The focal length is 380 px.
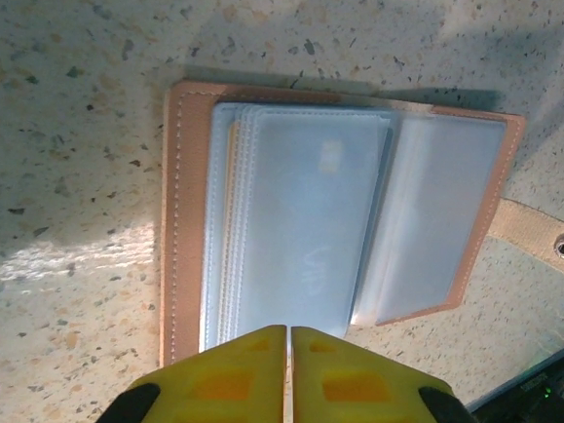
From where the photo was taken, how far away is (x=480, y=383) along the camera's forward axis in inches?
12.68

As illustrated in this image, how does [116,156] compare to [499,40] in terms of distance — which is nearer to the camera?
[116,156]

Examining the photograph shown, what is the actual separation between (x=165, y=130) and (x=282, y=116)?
3.3 centimetres

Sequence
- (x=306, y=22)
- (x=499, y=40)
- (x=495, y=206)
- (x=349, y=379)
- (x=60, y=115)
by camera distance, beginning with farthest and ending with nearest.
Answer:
1. (x=495, y=206)
2. (x=499, y=40)
3. (x=306, y=22)
4. (x=60, y=115)
5. (x=349, y=379)

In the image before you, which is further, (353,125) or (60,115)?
(353,125)

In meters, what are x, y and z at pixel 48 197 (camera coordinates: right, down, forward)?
(-0.060, -0.004, 0.097)

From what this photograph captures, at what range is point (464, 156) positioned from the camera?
0.532 feet

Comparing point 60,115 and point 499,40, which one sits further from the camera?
point 499,40

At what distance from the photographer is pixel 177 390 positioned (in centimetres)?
6.3

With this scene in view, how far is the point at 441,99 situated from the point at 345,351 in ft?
0.409

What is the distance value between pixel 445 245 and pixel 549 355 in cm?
33.1

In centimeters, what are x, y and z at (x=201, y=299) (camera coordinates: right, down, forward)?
(-2.7, 2.9, 12.6)

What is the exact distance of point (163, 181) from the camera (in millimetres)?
111

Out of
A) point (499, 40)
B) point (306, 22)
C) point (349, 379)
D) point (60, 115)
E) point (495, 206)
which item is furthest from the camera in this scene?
point (495, 206)

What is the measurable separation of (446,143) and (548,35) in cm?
8.8

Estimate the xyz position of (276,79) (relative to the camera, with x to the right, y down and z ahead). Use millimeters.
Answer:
(-2, -41, 117)

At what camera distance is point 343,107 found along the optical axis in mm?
124

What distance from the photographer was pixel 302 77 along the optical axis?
0.397 feet

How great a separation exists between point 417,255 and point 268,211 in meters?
0.088

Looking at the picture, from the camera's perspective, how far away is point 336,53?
124 millimetres

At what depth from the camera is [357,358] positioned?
0.073 metres

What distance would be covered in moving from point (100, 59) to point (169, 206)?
0.042 meters

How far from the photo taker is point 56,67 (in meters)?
0.087
